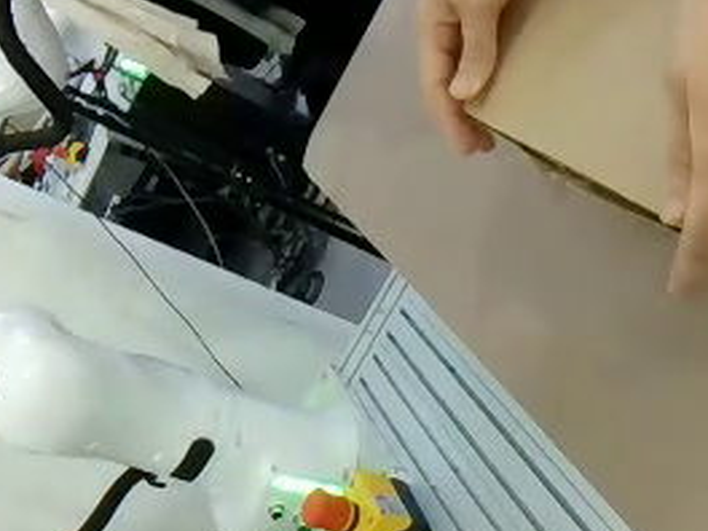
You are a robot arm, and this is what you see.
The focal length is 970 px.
- Check whether the yellow emergency-stop box at (355, 513) lies at a greater depth than the spot at pixel (25, 258). Reply YES or NO.
= NO
- What's the z-distance of the spot at pixel (446, 111) from the camera (m)? Leave out the unit.
= 0.623
- What's the depth to the spot at pixel (170, 317) (m)? Leave out the unit.
= 2.068
- From where this photo was taken, how far away is the spot at pixel (513, 237) (m)? Leave out the unit.
= 0.671
- Pick the nearer of the spot at pixel (124, 422) and the spot at pixel (288, 315).
= spot at pixel (124, 422)
- Work out how far the spot at pixel (443, 210) is from the camera's viewpoint. (Unit: m) Leave out the unit.
= 0.767
